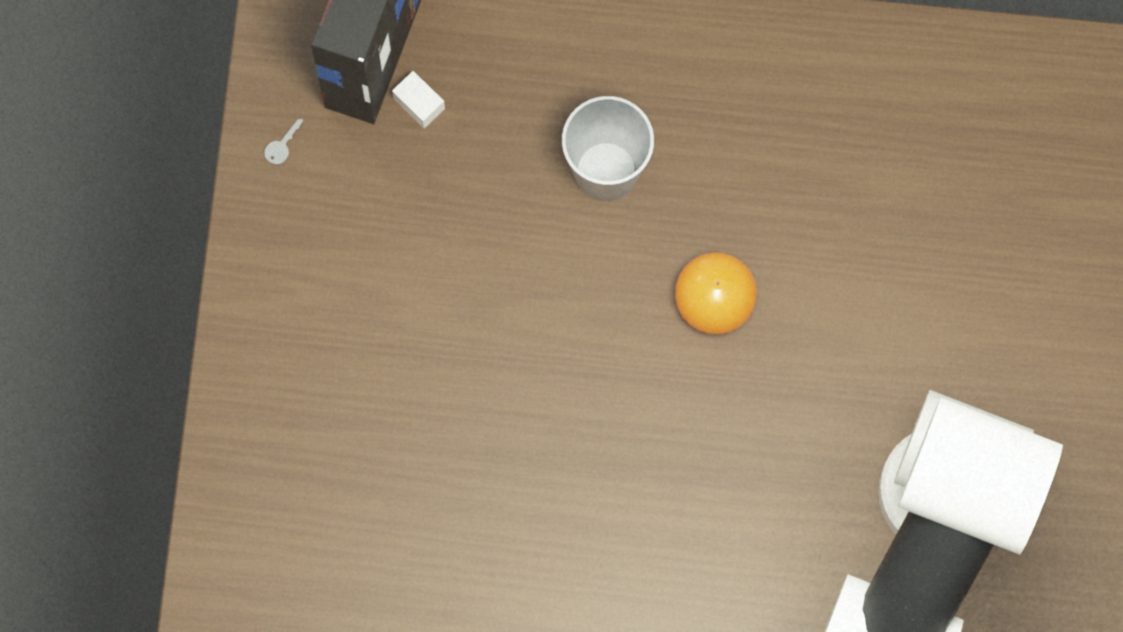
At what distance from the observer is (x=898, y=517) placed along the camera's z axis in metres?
3.440

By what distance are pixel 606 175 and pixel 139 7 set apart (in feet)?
3.380

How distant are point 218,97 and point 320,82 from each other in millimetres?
875

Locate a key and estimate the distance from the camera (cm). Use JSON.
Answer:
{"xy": [281, 147], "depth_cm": 356.1}

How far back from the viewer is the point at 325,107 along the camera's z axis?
3570mm

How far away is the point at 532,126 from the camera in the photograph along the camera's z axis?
3570 mm

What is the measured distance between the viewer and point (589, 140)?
3.542m

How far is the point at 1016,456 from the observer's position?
2771 mm

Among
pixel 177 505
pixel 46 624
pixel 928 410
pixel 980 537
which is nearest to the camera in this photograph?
pixel 980 537

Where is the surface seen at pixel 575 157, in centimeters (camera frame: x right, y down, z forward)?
(1.5, -16.2, 353.2)

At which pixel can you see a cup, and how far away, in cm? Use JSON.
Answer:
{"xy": [607, 147], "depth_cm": 356.1}

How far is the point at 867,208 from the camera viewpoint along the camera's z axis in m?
3.551

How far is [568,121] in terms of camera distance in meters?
3.453

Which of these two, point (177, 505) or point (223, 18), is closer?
point (177, 505)

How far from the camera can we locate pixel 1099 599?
3.456 meters

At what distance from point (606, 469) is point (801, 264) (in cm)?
29.2

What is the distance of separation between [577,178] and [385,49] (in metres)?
0.232

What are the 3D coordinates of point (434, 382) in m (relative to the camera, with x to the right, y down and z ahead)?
(-0.128, 0.067, 3.507)
